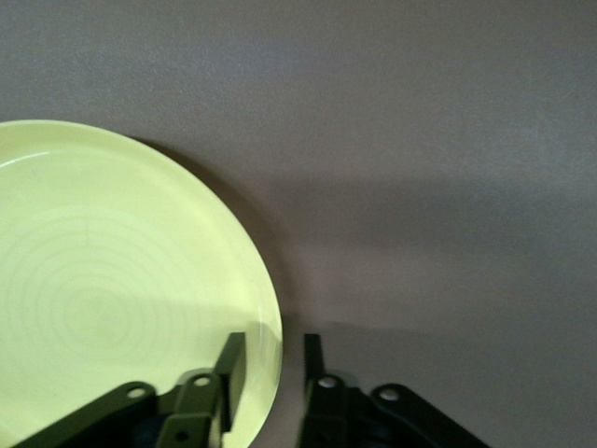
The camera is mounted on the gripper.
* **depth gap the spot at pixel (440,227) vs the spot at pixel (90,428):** 0.068 meters
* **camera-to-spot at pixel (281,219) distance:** 0.163 meters
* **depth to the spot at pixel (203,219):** 0.158 meters
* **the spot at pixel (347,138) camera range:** 0.156 meters
